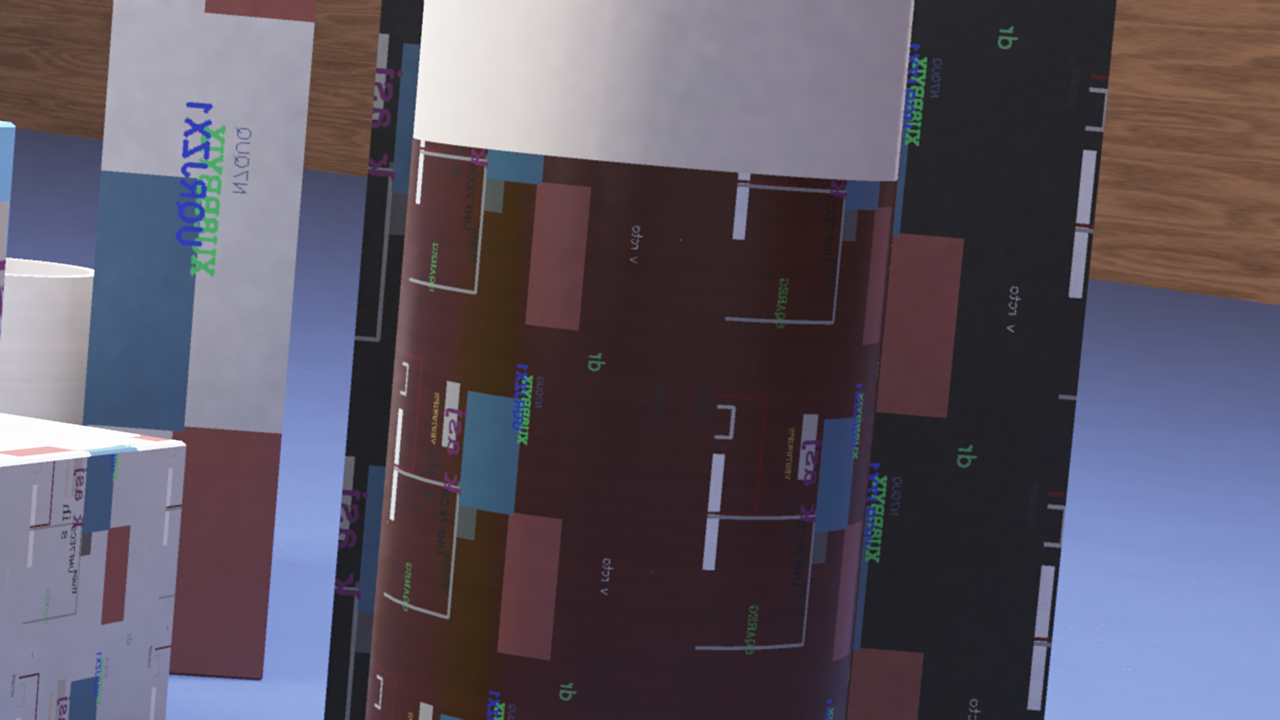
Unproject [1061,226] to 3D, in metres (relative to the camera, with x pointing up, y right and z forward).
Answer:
(0.029, 0.091, 0.705)

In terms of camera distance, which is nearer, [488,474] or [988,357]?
[488,474]

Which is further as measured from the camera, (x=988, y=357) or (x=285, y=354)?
(x=285, y=354)

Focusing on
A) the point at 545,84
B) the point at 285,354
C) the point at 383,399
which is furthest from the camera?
the point at 285,354

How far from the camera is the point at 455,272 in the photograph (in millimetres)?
566

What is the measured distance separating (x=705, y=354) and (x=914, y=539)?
0.17m

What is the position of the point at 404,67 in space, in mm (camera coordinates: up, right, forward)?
(62, -50, 695)

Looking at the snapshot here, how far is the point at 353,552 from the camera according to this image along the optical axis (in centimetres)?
70.4

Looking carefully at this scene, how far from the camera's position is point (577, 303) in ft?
1.81

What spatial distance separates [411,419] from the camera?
577mm

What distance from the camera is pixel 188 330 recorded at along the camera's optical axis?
2.818ft

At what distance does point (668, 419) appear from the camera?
1.817ft

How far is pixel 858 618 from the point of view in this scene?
2.332 feet

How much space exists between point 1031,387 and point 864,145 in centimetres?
15.3

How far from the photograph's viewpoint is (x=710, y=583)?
0.56 meters

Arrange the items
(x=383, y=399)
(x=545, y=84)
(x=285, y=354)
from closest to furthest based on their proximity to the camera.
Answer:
1. (x=545, y=84)
2. (x=383, y=399)
3. (x=285, y=354)

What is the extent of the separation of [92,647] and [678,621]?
9.95 inches

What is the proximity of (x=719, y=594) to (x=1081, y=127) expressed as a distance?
0.19 m

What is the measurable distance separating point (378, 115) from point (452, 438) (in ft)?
0.48

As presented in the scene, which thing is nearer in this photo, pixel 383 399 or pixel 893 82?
pixel 893 82

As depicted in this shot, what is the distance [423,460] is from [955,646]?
181 mm

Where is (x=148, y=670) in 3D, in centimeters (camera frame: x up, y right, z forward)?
(-7.5, -11.9, 79.2)

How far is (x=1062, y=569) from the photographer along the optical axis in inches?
47.71
